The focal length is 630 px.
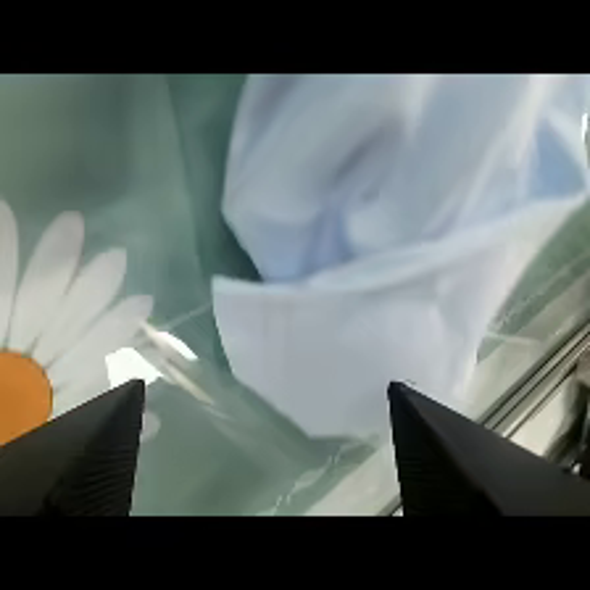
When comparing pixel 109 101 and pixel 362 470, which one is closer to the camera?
pixel 109 101

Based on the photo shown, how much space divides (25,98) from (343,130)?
13.5 cm

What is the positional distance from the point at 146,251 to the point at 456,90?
0.633 feet

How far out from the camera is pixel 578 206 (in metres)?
0.467

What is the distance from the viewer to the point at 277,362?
10.63 inches

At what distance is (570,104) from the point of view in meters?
0.412

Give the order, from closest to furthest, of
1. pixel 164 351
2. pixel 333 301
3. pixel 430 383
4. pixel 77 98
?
pixel 77 98 → pixel 164 351 → pixel 333 301 → pixel 430 383

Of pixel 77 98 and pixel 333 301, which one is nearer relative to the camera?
pixel 77 98

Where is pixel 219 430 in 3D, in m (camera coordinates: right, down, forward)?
(-0.022, 0.051, 0.255)

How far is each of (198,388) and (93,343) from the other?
5.2 centimetres

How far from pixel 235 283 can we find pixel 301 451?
101 mm

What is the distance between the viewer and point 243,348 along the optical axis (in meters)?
0.253

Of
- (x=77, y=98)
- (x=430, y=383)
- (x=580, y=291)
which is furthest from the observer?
(x=580, y=291)

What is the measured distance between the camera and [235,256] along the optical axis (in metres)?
0.238

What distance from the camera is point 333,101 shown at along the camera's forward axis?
0.255 metres

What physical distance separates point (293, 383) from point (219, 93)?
12.9 cm

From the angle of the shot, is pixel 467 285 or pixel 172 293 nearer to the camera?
pixel 172 293

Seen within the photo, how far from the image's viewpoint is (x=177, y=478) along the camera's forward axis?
0.245 m

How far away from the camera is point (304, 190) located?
0.256 m

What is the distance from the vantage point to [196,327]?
0.233 m

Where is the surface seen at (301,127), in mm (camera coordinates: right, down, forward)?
(10, -69, 246)

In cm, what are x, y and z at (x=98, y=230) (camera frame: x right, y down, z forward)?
(-5.4, -2.3, 19.5)

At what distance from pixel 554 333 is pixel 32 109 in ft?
1.460
